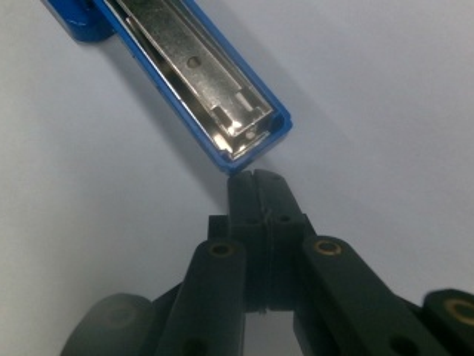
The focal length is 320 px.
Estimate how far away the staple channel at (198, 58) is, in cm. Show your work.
Physical span ~ 1.9 cm
Opposite edges: (168, 84), (217, 43)
Apparent span = sqrt((217 - 168)**2 + (84 - 43)**2) = 64 px
Distance from the camera = focal length * physical span / apparent span = 320 * 1.9 / 64 = 9.5 cm
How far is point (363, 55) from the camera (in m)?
0.131
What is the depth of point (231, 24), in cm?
13.4
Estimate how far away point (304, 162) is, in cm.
12.2
